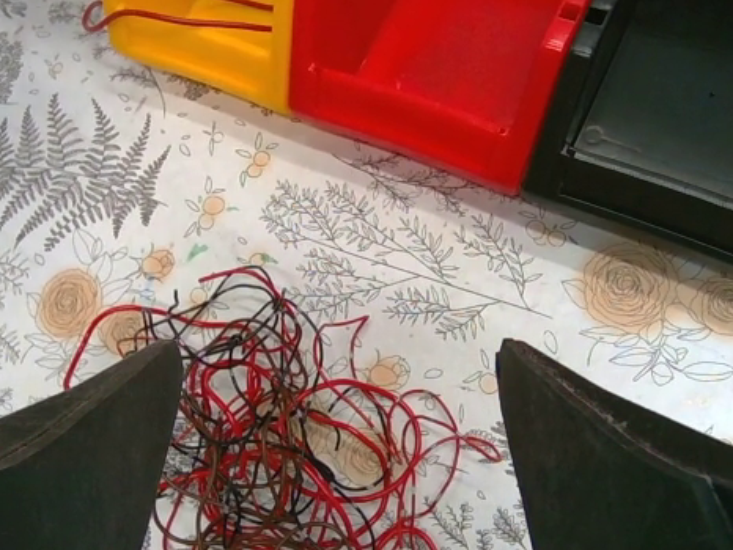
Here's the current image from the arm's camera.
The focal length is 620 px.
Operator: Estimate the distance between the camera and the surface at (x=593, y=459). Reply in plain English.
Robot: Roughly 9.5 centimeters.
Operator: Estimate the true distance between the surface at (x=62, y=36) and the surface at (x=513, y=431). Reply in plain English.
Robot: Somewhere around 39.3 centimeters.
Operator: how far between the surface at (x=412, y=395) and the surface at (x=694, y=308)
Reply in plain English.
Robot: It's about 13.0 centimeters.
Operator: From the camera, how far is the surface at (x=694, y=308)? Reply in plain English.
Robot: 27.5 centimeters.
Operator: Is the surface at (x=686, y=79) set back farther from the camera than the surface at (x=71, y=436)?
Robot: Yes.
